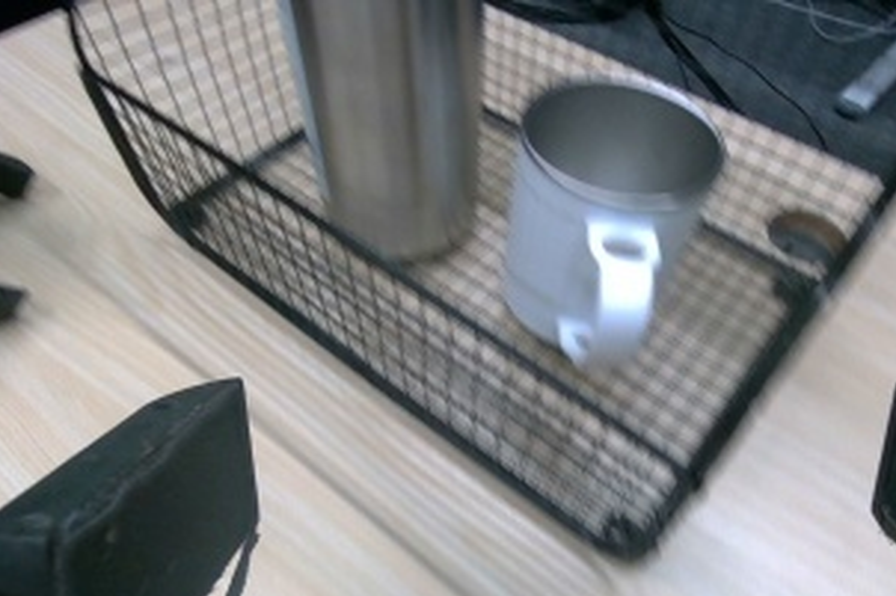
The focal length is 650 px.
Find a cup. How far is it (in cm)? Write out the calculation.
Pixel: (618, 152)
Opposite edges: (534, 334), (650, 83)
Apparent span = sqrt((650 - 534)**2 + (334 - 83)**2) = 277 px
Actual span ~ 12.5 cm
Distance = focal length * actual span / apparent span = 650 * 12.5 / 277 = 29.3 cm
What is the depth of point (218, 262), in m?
0.35
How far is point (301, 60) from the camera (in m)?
0.27
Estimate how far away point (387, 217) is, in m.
0.33
